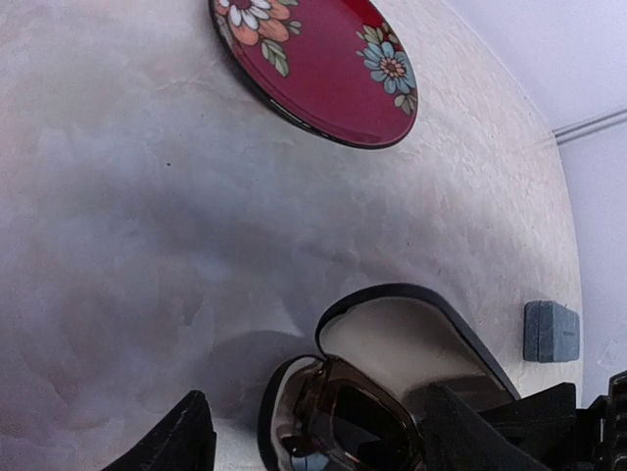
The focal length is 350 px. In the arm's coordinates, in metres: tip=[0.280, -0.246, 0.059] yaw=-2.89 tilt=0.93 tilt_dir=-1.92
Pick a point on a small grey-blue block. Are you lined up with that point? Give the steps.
Small grey-blue block: pixel (552, 326)
Going straight down, the gripper lands at: (243, 384)
Error right in the picture ≈ 0.316 m
Error up in the picture ≈ 0.007 m
Picture right, in the arm's axes = (cos(yaw), sin(yaw)) = (cos(-2.89), sin(-2.89)) = (-0.969, -0.249)
Picture up, in the arm's axes = (-sin(yaw), cos(yaw)) = (0.249, -0.969)
Move = error right × picture right + error up × picture up = 0.316 × (-0.969, -0.249) + 0.007 × (0.249, -0.969) = (-0.304, -0.085) m
Goal = tip + move = (0.280, -0.246) + (-0.304, -0.085) = (-0.024, -0.331) m
Length of the move = √((-0.304)² + (-0.085)²) = 0.316 m
Lined up (within 0.02 m)? 0.316 ≥ 0.02, so no
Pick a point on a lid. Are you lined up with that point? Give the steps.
Lid: pixel (325, 63)
Going straight down, the gripper lands at: (243, 384)
Error right in the picture ≈ 0.041 m
Error up in the picture ≈ 0.179 m
Picture right, in the arm's axes = (cos(yaw), sin(yaw)) = (cos(-2.89), sin(-2.89)) = (-0.969, -0.249)
Picture up, in the arm's axes = (-sin(yaw), cos(yaw)) = (0.249, -0.969)
Move = error right × picture right + error up × picture up = 0.041 × (-0.969, -0.249) + 0.179 × (0.249, -0.969) = (0.005, -0.184) m
Goal = tip + move = (0.280, -0.246) + (0.005, -0.184) = (0.285, -0.430) m
Length of the move = √(0.005² + (-0.184)²) = 0.184 m
Lined up (within 0.02 m)? 0.184 ≥ 0.02, so no
